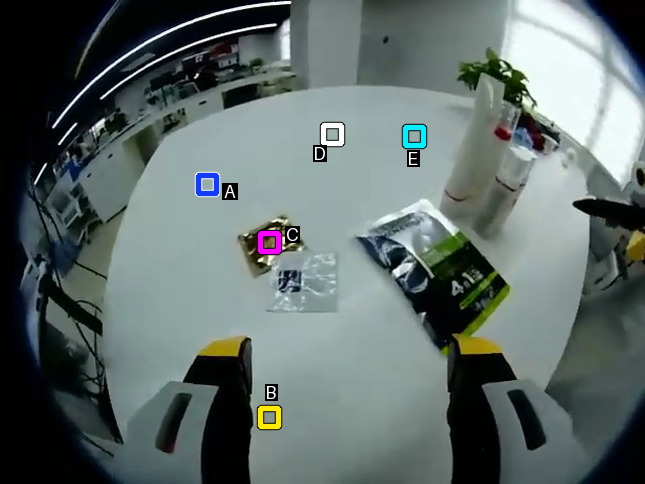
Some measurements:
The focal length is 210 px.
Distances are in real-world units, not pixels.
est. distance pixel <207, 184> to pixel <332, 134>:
26.9 centimeters
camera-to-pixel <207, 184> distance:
29.9 centimeters
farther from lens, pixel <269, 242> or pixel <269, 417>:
Pixel <269, 242>
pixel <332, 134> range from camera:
40.6 centimeters
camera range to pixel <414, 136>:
42.3 centimeters
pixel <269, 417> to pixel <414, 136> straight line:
54.0 centimeters
